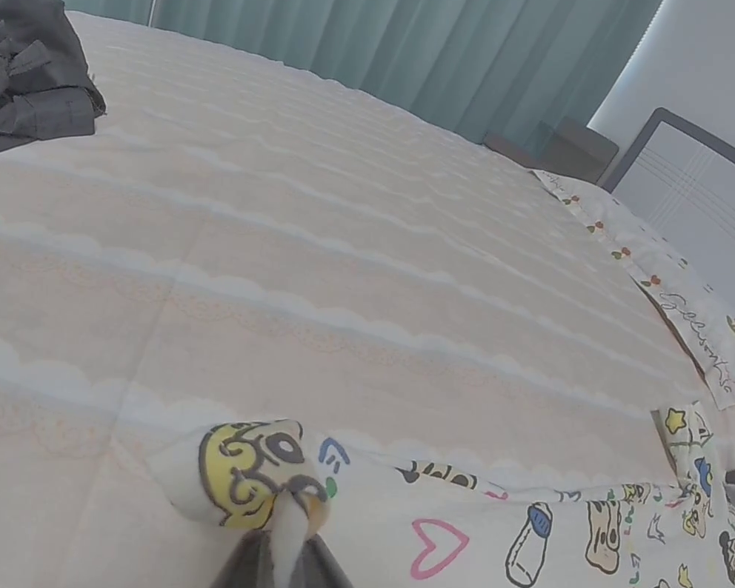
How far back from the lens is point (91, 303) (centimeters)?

13.5 centimeters

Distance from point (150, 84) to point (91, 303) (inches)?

15.6 inches

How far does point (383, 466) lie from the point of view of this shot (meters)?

0.130 meters

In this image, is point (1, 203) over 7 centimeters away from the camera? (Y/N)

Y

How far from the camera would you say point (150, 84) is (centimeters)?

39.2 centimeters

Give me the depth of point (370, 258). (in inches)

10.6 inches

